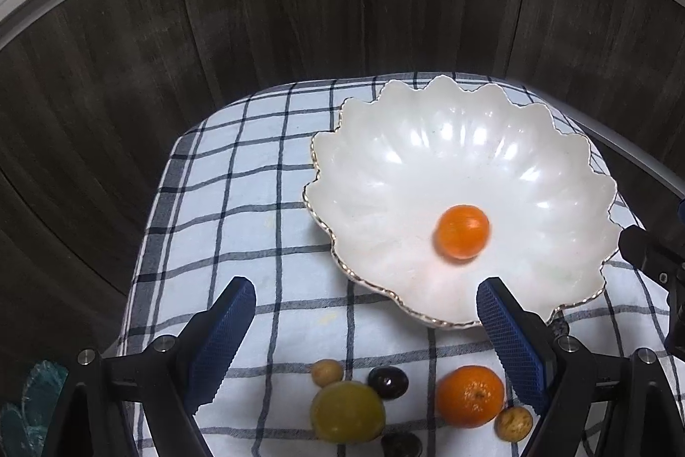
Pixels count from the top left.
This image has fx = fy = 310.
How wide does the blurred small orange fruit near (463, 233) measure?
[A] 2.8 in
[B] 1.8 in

[B] 1.8 in

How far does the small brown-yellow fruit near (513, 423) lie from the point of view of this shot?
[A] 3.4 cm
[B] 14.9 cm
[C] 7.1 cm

[B] 14.9 cm

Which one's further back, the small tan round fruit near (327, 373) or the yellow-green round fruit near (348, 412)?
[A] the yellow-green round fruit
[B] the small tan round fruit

[B] the small tan round fruit

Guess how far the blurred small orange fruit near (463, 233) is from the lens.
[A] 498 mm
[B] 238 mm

[B] 238 mm

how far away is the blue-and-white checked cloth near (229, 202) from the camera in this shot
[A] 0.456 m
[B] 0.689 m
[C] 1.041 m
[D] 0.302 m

[D] 0.302 m

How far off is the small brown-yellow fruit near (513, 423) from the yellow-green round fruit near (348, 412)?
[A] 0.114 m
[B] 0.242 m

[A] 0.114 m

